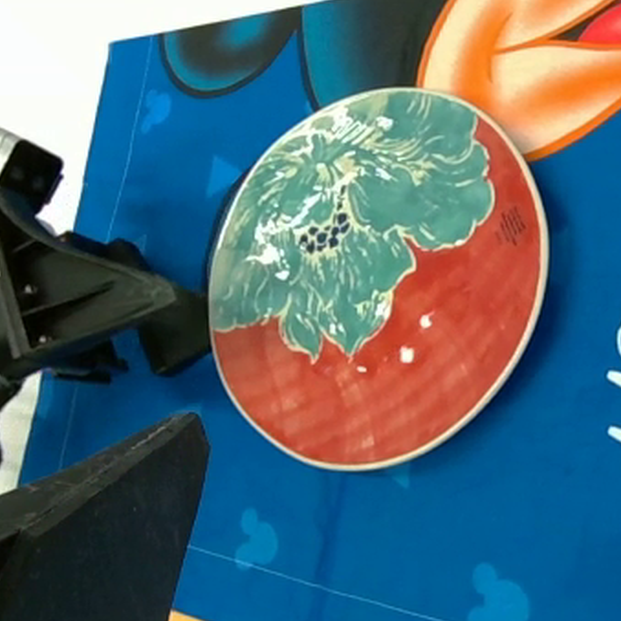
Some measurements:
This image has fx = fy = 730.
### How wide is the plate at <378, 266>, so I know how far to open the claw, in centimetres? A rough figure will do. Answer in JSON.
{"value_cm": 21}

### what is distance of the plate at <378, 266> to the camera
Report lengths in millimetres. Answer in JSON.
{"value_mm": 416}

